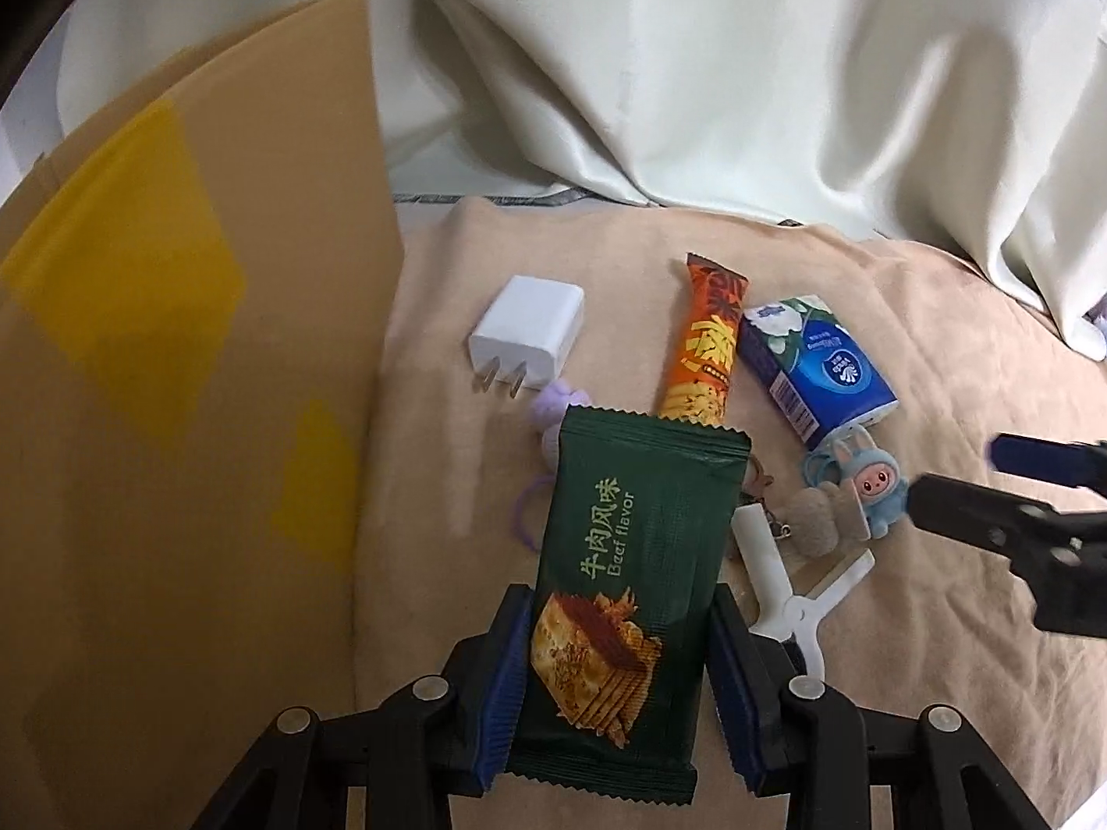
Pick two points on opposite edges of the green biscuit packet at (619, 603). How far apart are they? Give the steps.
Actual size: about 3.8 cm
Opposite edges: (536, 590), (707, 618)
Size in pixels = sqrt((707 - 536)^2 + (618 - 590)^2) = 173 px
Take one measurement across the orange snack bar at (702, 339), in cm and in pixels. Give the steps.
Actual size: about 2.3 cm
Opposite edges: (681, 336), (735, 346)
Size in pixels = sqrt((735 - 681)^2 + (346 - 336)^2) = 55 px
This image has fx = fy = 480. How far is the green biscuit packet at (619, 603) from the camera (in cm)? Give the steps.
Depth = focal length * actual size / size in pixels = 480 * 3.8 / 173 = 10.5 cm
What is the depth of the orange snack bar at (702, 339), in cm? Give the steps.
Depth = focal length * actual size / size in pixels = 480 * 2.3 / 55 = 20.1 cm
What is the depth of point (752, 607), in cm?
16.4
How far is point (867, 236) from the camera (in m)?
0.299
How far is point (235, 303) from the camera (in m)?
0.076
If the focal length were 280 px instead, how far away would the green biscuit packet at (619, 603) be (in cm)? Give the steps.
Depth = focal length * actual size / size in pixels = 280 * 3.8 / 173 = 6.2 cm
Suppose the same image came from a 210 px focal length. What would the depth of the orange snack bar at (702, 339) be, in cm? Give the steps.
Depth = focal length * actual size / size in pixels = 210 * 2.3 / 55 = 8.8 cm
